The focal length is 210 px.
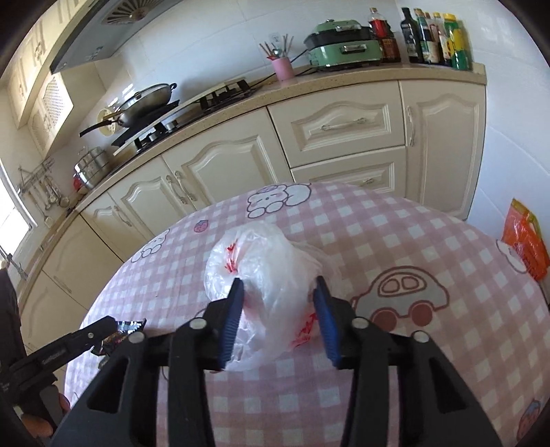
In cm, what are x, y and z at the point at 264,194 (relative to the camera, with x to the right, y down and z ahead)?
(-1.6, -4.4, 26.4)

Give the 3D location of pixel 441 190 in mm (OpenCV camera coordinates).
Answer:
(677, -162, 669)

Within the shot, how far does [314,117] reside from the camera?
54.8cm

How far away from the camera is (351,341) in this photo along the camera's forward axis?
71 millimetres

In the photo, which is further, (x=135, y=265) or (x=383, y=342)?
(x=135, y=265)

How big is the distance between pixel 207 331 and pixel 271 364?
0.231 ft

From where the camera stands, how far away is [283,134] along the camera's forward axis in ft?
1.948

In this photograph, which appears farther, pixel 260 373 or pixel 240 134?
pixel 240 134

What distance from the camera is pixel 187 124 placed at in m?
0.633

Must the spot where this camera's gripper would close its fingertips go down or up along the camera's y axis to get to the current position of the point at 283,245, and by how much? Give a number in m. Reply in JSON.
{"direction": "up", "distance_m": 0.027}

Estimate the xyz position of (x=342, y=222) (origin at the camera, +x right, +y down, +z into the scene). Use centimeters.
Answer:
(5.9, -0.7, 18.5)

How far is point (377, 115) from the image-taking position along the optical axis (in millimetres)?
518

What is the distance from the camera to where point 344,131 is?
22.45 inches

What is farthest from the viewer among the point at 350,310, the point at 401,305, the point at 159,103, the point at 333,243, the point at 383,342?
the point at 159,103

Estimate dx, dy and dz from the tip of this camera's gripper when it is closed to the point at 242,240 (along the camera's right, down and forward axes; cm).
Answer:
(-2.4, -2.9, 0.9)

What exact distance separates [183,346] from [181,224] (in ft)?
0.844

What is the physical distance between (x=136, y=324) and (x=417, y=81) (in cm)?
82.7

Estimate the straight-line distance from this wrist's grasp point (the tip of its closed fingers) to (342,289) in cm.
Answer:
4.7

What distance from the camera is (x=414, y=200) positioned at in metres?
0.720

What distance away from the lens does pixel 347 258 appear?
157 millimetres

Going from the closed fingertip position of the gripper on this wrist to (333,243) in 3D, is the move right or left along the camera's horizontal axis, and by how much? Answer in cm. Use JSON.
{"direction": "right", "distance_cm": 4.6}

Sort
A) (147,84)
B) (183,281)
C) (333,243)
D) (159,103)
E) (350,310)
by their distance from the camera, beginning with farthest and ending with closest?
1. (147,84)
2. (159,103)
3. (183,281)
4. (333,243)
5. (350,310)

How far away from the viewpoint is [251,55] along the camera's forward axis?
2.658ft

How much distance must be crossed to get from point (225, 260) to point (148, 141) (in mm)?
1025

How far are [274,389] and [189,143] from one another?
0.700m

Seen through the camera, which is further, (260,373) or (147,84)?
(147,84)

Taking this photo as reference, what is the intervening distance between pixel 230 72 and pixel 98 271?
1.380 m
